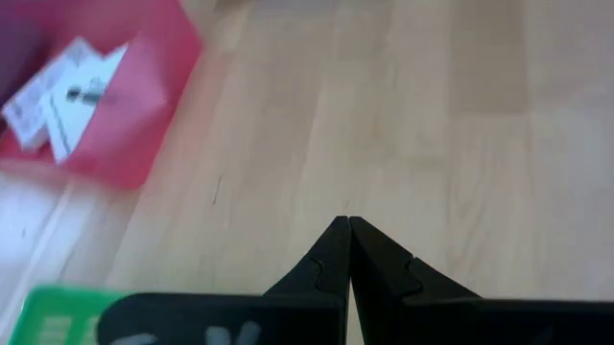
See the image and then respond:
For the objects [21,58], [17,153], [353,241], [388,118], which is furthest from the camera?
[21,58]

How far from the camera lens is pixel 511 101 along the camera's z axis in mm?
200

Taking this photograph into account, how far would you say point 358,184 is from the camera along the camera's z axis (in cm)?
20.6

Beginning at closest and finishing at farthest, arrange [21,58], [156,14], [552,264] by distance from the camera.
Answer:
[552,264] → [156,14] → [21,58]

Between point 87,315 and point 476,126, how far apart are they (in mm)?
278

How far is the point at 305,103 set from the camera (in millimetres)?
245

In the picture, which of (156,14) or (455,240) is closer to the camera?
(455,240)

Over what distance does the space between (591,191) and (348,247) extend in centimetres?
16.7

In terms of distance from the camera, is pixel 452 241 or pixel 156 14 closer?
pixel 452 241

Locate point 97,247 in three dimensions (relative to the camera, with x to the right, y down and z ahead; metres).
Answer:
(-0.169, 0.057, 0.244)

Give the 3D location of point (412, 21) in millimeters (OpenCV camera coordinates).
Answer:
(83, -125, 250)

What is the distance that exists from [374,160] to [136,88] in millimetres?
189

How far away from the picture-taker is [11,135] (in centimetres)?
33.8

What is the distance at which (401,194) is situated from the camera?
0.641 feet

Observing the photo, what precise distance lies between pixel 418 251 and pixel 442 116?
9.3 cm

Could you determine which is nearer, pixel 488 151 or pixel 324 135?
pixel 488 151

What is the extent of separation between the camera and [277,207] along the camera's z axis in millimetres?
215

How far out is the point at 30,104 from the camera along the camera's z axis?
32.2cm

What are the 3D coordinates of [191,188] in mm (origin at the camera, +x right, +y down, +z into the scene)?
(-92, 10, 242)

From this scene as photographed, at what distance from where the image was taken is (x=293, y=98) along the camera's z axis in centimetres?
25.1

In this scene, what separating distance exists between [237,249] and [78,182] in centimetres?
18.4

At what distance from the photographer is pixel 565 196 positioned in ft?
0.557

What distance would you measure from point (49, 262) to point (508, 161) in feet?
1.150
